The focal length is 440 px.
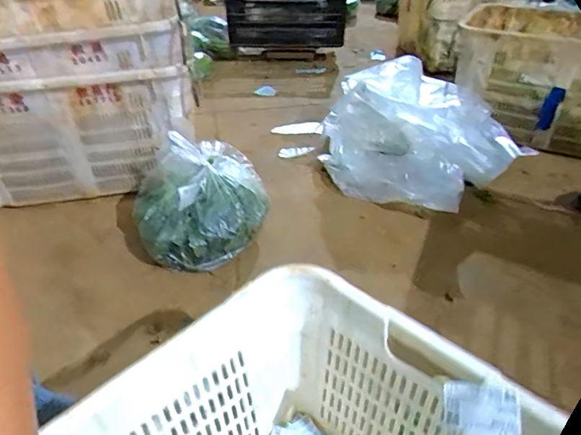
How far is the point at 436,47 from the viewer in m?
1.945

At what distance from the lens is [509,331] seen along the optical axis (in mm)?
897

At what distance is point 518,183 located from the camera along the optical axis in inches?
50.34

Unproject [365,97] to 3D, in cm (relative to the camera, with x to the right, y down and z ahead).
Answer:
(22.0, -35.4, 130.2)

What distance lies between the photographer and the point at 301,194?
131.8cm

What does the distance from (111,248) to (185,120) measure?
0.391 m

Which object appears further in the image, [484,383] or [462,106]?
[462,106]

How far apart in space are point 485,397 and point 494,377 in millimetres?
23

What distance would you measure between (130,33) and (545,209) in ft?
3.661

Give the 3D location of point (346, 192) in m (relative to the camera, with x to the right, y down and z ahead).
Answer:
(0.162, -0.072, 1.276)

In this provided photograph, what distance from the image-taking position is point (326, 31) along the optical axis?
218.6cm

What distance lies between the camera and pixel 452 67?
1865mm

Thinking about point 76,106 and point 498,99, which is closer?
point 76,106

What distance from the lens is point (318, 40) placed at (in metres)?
2.233

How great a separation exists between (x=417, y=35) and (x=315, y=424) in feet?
6.472

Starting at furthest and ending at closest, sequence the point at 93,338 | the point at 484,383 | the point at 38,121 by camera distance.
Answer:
1. the point at 38,121
2. the point at 93,338
3. the point at 484,383

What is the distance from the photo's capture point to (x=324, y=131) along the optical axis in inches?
57.74

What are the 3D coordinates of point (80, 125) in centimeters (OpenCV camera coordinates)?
(-52.2, -22.9, 109.7)

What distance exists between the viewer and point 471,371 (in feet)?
1.489

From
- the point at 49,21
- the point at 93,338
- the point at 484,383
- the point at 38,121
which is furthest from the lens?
the point at 38,121

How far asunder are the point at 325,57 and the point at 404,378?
6.600 ft

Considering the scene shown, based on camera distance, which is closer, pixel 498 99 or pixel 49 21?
pixel 49 21

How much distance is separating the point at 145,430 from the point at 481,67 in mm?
1367
